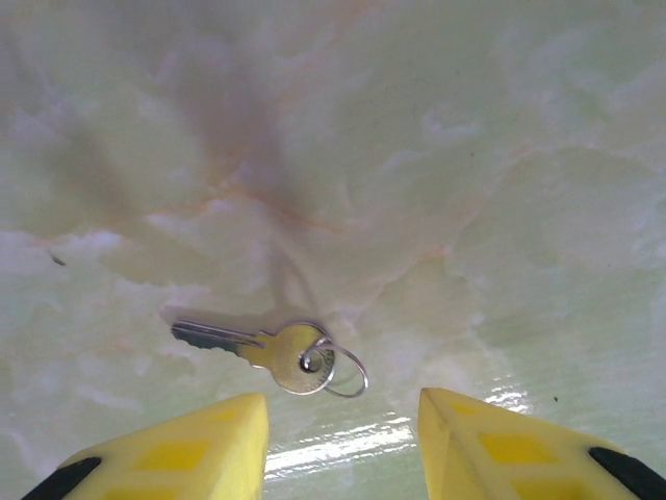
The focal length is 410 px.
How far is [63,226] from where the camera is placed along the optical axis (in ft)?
0.335

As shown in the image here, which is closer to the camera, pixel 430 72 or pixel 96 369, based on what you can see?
pixel 430 72

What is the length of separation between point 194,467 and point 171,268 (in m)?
0.053

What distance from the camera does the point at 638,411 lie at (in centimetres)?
10.5

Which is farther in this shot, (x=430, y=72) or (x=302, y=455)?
(x=302, y=455)

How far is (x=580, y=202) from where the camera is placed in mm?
92

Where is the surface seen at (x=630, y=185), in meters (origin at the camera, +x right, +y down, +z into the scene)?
(0.066, -0.015, 0.090)

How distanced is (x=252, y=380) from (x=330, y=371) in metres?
0.022

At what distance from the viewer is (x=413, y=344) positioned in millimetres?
104

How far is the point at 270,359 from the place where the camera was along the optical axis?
0.107 metres

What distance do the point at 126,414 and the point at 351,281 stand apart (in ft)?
0.252

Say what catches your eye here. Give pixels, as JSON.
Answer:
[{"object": "thin wire ring", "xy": [365, 377]}]

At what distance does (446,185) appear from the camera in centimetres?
9.3

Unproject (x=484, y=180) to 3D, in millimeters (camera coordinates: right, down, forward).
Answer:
(34, -16, 92)

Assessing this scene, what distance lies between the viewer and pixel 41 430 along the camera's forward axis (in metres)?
0.119

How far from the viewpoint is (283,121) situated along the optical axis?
0.302 feet

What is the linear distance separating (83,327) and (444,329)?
9.6 centimetres
